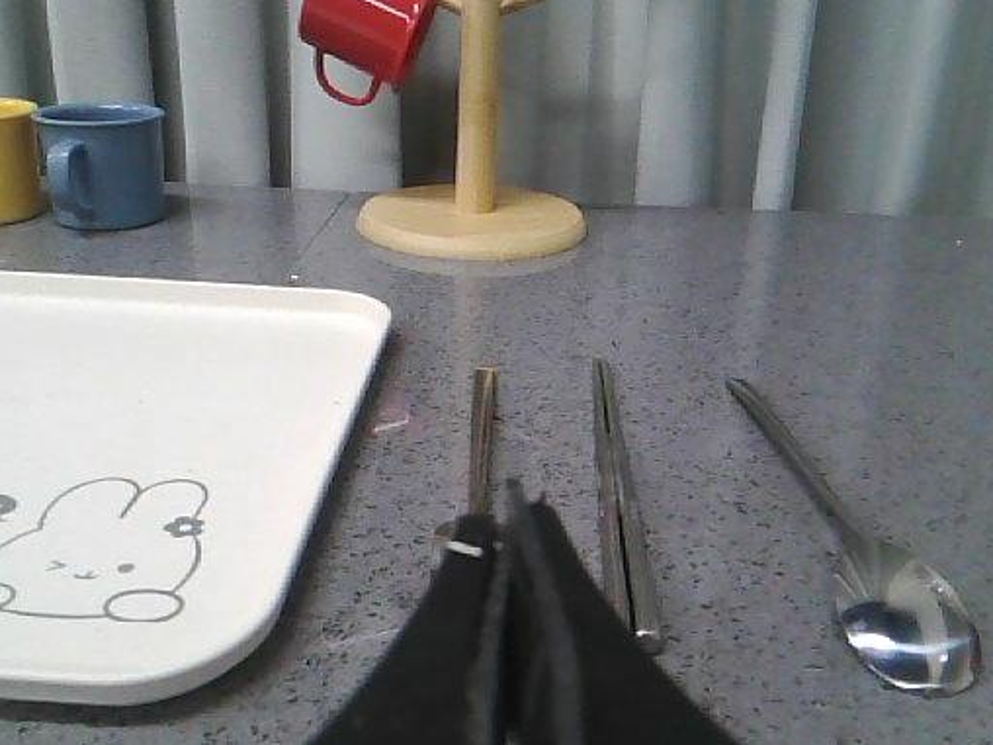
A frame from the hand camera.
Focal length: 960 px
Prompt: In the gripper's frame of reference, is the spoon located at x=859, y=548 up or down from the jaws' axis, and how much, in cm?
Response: Down: 10.1 cm

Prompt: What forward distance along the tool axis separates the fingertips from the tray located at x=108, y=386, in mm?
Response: Roughly 253 mm

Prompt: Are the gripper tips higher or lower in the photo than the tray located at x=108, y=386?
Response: Lower

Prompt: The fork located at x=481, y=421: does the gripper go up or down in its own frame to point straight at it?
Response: Down

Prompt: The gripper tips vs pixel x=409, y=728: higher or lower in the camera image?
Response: Higher

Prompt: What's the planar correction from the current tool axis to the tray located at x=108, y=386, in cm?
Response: Left: 15.8 cm, then down: 8.9 cm

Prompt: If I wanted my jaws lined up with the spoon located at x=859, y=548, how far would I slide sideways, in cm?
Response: Right: 11.0 cm

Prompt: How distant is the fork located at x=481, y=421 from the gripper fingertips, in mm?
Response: Roughly 255 mm

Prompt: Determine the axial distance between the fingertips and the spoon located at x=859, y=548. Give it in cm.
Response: Roughly 16.0 cm

